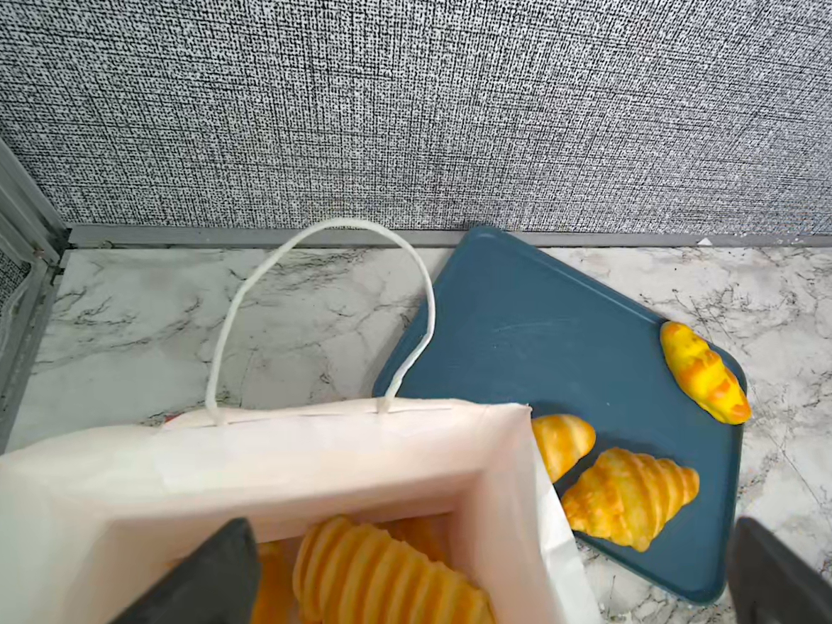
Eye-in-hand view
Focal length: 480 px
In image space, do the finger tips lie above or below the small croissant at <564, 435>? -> The finger tips appear below the small croissant at <564, 435> in the image.
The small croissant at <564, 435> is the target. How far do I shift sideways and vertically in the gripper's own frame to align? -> The alignment correction needed for the small croissant at <564, 435> in the gripper's frame is 8.0 cm to the right and 24.1 cm down.
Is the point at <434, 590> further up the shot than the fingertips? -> No.
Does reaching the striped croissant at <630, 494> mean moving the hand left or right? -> It's right for the striped croissant at <630, 494>.
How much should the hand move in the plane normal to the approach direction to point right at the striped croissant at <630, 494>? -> Shift 13.4 cm to the right and 26.7 cm down.
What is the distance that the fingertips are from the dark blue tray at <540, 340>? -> My estimate: 44.4 cm.
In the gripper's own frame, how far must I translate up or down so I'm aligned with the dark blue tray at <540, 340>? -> The up/down offset of the dark blue tray at <540, 340> from the tool axis, in the gripper's frame, is 22.1 cm down.
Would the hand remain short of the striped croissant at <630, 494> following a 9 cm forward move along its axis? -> Yes
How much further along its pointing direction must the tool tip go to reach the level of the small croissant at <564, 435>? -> 26.6 cm.
